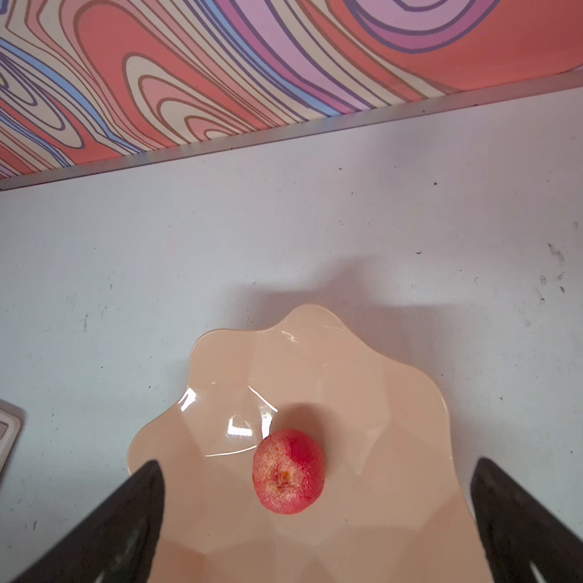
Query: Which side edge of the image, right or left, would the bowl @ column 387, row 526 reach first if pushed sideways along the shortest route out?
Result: Right
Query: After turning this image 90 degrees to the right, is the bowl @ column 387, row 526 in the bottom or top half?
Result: Bottom
